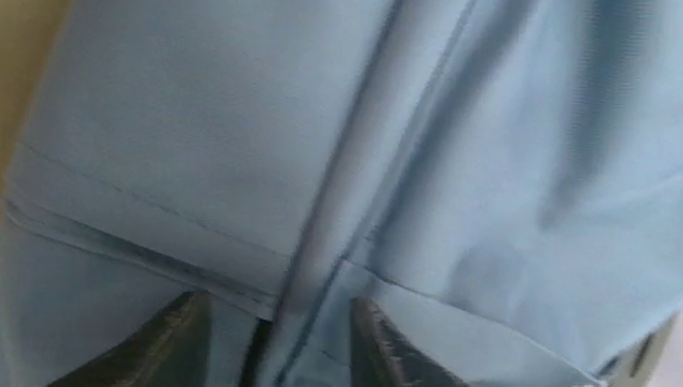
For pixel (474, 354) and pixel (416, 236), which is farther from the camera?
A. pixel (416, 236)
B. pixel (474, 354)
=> B. pixel (474, 354)
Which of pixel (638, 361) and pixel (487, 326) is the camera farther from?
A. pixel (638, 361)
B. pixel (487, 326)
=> A. pixel (638, 361)
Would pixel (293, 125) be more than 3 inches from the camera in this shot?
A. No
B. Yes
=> B. Yes
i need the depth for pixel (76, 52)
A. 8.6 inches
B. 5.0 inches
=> B. 5.0 inches
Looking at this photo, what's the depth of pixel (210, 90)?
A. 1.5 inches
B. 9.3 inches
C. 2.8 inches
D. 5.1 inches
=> D. 5.1 inches
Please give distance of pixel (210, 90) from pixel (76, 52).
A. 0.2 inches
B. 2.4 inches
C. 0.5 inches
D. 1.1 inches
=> D. 1.1 inches
